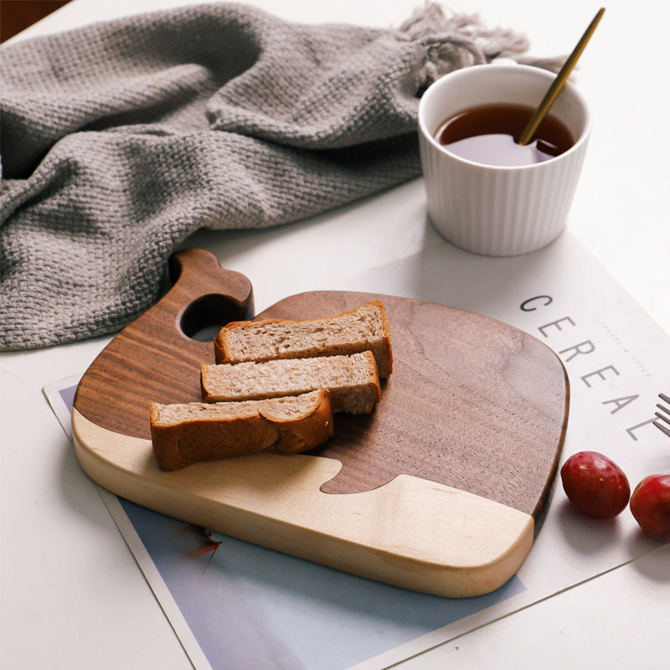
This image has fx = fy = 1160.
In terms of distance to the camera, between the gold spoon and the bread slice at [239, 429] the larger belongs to the gold spoon.
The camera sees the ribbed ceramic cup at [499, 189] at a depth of 22.4 inches.
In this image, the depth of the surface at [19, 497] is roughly 21.0 inches.
